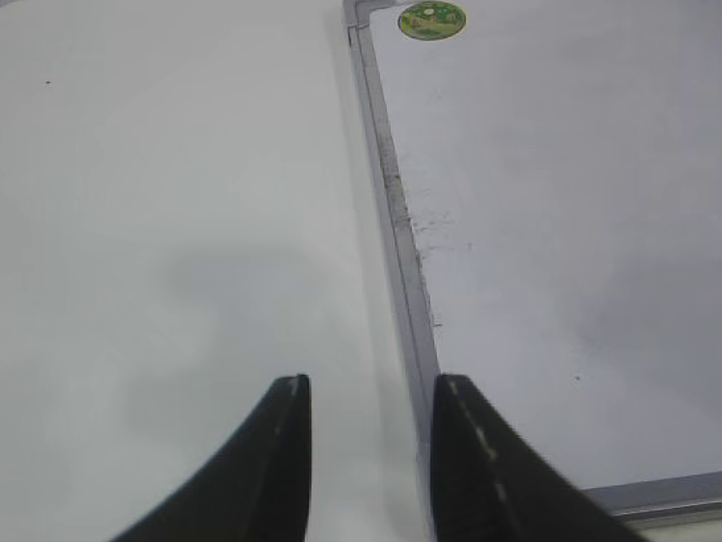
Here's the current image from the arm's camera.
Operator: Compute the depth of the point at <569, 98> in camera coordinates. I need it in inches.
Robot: Its depth is about 18.1 in.
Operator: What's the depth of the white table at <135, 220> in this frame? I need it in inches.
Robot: 16.9 in or so.
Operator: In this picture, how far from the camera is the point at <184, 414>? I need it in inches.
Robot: It's 13.7 in away.
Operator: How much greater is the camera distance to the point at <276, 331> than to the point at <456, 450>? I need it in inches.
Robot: by 10.8 in
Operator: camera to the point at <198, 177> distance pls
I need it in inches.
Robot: About 17.6 in.
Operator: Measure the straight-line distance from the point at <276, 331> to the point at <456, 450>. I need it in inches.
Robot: About 11.1 in, straight-line.
